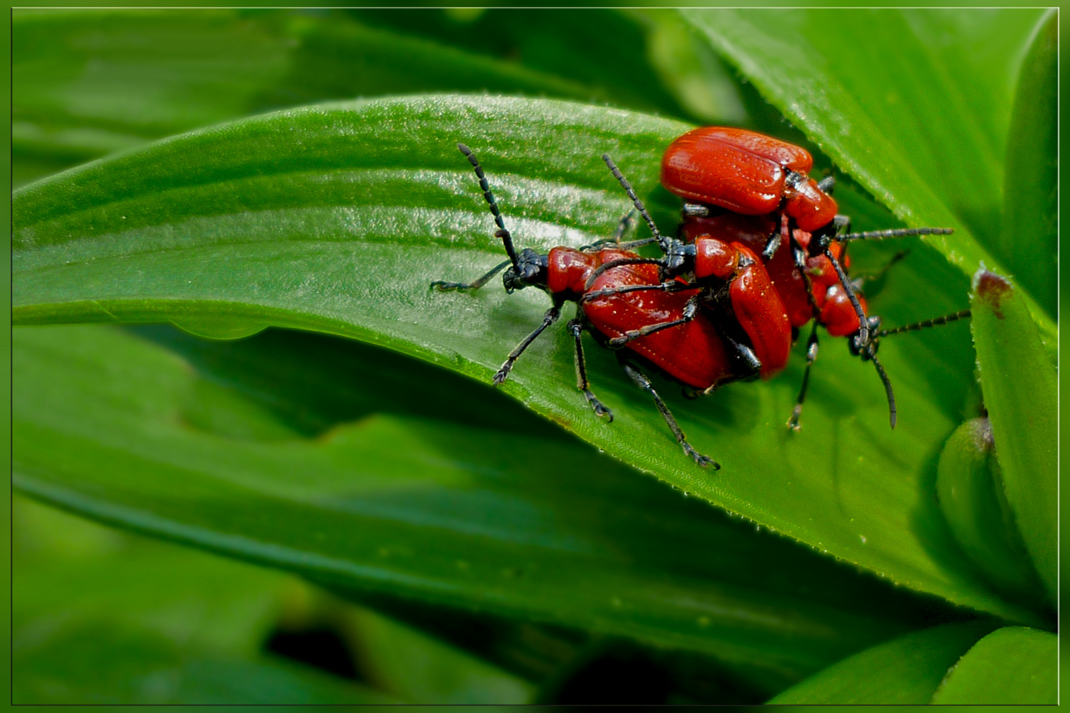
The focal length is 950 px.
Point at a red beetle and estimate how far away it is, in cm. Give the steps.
Location: (773, 233)
Endpoints: (673, 143), (895, 422)
Span in pixels = sqrt((895 - 673)^2 + (422 - 143)^2) = 357 px
Actual span ≈ 1.3 cm
Distance = focal length * actual span / span in pixels = 950 * 1.3 / 357 = 3.5 cm
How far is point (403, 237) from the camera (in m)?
0.028
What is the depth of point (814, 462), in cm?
2.9
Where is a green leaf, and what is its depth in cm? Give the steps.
Location: (432, 224)
Endpoints: (50, 179), (1032, 620)
Span in pixels = sqrt((1032 - 50)^2 + (620 - 179)^2) = 1076 px
Actual span ≈ 3.1 cm
Distance = focal length * actual span / span in pixels = 950 * 3.1 / 1076 = 2.7 cm
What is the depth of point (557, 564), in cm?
3.3
